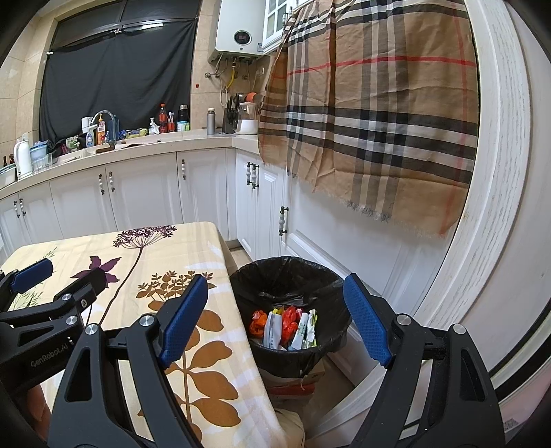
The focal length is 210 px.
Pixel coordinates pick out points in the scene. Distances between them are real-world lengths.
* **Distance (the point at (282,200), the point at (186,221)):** 28.9 inches
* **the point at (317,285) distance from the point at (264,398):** 13.8 inches
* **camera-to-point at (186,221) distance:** 49.1 inches
